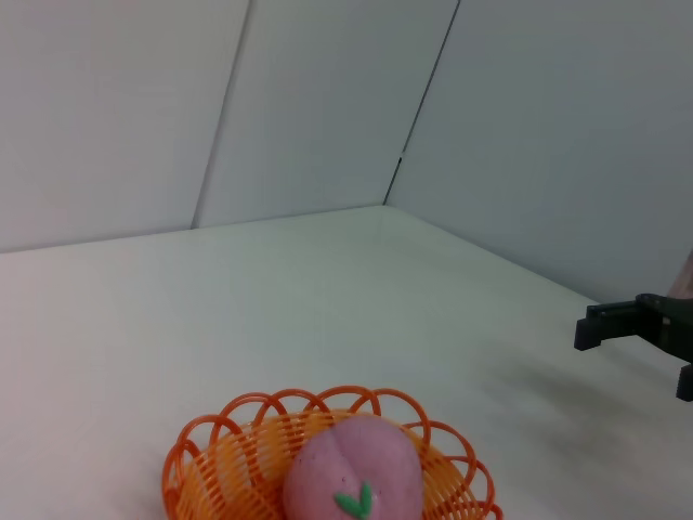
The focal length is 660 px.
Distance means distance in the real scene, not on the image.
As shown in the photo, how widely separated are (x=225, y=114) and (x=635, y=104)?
1.621ft

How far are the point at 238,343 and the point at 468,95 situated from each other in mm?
554

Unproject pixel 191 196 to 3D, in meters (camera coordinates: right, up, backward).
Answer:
(-0.132, 0.059, -0.590)

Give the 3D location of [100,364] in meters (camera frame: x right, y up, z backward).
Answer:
(-0.136, -0.058, -0.377)

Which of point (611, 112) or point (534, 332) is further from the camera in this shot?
point (611, 112)

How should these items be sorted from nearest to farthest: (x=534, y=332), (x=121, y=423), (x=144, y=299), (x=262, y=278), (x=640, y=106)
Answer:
(x=121, y=423) → (x=144, y=299) → (x=262, y=278) → (x=534, y=332) → (x=640, y=106)

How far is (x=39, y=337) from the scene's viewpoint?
382 millimetres

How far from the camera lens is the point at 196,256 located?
0.56 meters

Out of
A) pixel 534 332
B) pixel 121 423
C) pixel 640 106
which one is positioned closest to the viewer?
pixel 121 423

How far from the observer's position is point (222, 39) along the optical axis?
0.54 m

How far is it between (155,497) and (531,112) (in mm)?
692

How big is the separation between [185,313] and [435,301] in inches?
10.66

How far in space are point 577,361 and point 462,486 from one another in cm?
32.4

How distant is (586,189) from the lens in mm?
823

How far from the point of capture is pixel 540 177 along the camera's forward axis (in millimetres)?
844

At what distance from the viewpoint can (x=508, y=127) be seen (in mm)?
851

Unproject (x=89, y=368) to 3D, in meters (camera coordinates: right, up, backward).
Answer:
(-0.139, -0.059, -0.370)

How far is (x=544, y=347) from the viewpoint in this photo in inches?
24.64

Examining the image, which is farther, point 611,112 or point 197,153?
point 611,112

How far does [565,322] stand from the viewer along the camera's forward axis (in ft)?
2.34

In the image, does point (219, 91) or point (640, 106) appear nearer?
point (219, 91)

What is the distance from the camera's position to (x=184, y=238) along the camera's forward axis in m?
0.58

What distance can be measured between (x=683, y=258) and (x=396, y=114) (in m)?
0.39
